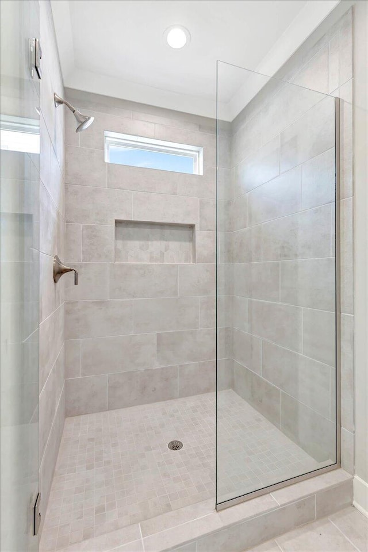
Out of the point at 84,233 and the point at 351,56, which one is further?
the point at 84,233

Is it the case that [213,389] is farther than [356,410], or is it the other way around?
[213,389]

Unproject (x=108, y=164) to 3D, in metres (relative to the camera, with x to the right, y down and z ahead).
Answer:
(-0.59, -0.88, 2.05)

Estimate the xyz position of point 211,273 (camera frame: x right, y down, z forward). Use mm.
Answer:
(245, -23, 2322)

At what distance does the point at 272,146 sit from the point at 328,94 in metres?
0.47

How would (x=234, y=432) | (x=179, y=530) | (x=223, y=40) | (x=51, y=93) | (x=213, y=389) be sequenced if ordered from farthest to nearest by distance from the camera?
(x=213, y=389) > (x=223, y=40) > (x=51, y=93) > (x=234, y=432) > (x=179, y=530)

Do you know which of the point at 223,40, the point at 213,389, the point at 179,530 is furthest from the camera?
the point at 213,389

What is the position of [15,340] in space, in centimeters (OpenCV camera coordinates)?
(-38, 14, 58)

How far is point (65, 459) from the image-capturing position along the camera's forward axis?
147cm

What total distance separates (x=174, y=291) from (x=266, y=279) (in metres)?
1.07

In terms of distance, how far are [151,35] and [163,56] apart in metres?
0.17

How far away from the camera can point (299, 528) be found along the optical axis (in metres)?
1.12

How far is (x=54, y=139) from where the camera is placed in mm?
1447

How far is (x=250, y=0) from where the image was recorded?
4.60 ft

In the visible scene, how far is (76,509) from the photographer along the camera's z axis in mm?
1148

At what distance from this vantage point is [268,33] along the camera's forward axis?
5.23 ft

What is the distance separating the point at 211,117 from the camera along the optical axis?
7.48 ft

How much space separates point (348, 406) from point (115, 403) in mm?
1593

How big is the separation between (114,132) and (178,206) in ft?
2.54

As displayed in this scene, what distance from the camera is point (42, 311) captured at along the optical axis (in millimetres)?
1134

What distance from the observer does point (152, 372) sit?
2150mm

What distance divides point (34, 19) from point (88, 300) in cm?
160

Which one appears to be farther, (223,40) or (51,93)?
(223,40)
